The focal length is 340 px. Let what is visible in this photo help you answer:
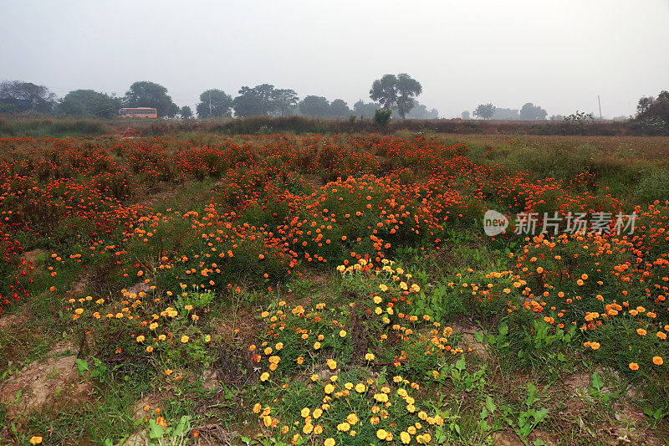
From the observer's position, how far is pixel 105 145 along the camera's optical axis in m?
14.1

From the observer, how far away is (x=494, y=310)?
3.70 metres

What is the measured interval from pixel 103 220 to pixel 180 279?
2991 mm

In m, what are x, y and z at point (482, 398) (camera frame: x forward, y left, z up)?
(2.89, -1.27, -1.50)

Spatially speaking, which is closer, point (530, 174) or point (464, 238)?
point (464, 238)

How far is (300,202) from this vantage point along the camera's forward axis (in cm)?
623

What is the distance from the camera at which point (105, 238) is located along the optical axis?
227 inches

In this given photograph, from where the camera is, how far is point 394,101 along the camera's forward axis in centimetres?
7338

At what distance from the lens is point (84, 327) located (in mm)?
3393

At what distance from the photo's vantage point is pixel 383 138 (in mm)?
16109

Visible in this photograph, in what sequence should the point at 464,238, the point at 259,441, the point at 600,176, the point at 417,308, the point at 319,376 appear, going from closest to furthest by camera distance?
the point at 259,441 < the point at 319,376 < the point at 417,308 < the point at 464,238 < the point at 600,176

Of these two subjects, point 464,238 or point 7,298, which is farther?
point 464,238

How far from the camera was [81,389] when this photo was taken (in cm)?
294

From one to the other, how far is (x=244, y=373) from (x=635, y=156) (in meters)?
13.0

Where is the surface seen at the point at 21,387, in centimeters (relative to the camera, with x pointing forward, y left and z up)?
(295, 273, -143)

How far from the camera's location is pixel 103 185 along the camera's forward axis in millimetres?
7777

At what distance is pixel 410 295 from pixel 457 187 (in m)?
4.93

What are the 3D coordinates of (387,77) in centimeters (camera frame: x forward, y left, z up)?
(7194, -1130, 3097)

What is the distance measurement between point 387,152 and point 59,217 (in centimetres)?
922

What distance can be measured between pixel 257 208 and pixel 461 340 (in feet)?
13.6

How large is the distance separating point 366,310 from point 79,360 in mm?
2656

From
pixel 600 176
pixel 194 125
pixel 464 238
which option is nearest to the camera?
pixel 464 238

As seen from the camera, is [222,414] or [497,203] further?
[497,203]
